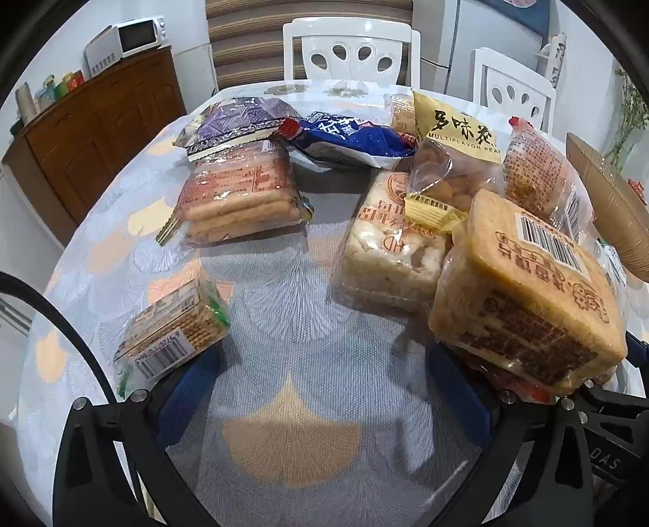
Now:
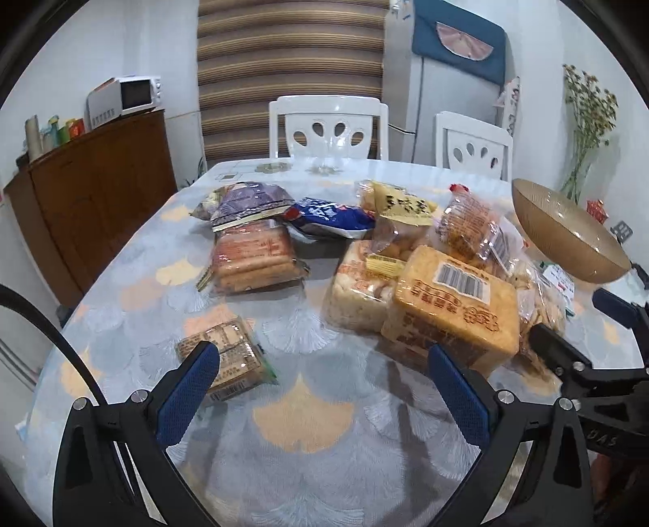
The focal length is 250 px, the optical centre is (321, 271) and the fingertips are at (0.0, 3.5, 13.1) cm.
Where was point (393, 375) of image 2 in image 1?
[424, 386]
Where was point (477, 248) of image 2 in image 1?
[550, 210]
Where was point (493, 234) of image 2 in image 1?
[568, 194]
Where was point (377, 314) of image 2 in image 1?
[414, 292]
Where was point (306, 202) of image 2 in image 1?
[316, 116]
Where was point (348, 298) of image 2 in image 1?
[369, 263]
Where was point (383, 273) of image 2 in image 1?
[428, 226]
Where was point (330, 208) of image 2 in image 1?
[348, 125]
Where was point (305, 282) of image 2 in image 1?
[308, 227]
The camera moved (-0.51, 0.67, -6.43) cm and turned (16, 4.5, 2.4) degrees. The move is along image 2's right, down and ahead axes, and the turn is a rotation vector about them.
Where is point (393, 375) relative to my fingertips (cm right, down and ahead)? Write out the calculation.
Same point in image 1: (424, 386)
Lens distortion: significant, but it mostly cancels in the depth
With the camera's turn undone = (424, 386) rotated by (-16, -4.5, -2.4) degrees = (426, 475)
Shift in y = 475 − 375 = 100 px
Pixels from centre = 475 − 271 = 204 px
Depth = (focal length × move down − pixels from centre × move ahead) / shift = (250 × 0.67 − 204 × (-6.43)) / 100 = (167.5 − (-1311.72)) / 100 = 1479.22 / 100 = 14.8 cm
Right of the camera ≈ 4.6 cm
Down from the camera ≈ 6.8 cm
Offset = (right, down, depth) − fingertips = (4.6, 6.8, 14.8) − (0.0, 3.5, 13.1) = (4.6, 3.3, 1.7) cm
If I closed now, would that point be between the fingertips? no
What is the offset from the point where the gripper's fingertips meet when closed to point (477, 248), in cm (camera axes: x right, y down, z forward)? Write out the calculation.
Same point in image 1: (550, 210)
Lens distortion: too large to triangulate
Depth by eye ≈ 17.2 cm
Right of the camera ≈ 12.4 cm
Down from the camera ≈ -1.9 cm
Offset = (right, down, depth) − fingertips = (12.4, -1.9, 17.2) − (0.0, 3.5, 13.1) = (12.4, -5.4, 4.1) cm
If I closed now, would that point be between the fingertips? no
